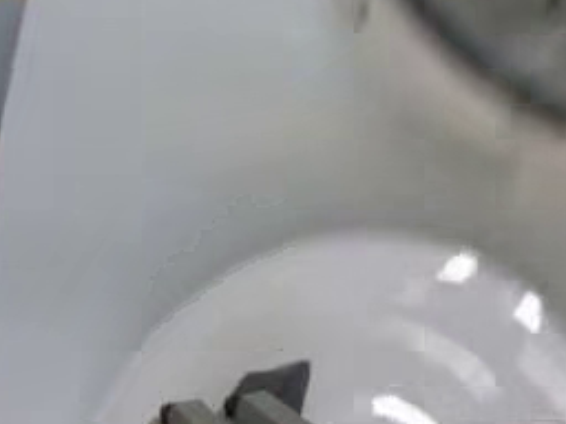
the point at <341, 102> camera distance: 0.44 meters
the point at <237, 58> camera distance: 0.44 meters
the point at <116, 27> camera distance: 0.44 meters
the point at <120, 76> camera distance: 0.44 meters
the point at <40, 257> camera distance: 0.43 meters
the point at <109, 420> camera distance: 0.41 meters
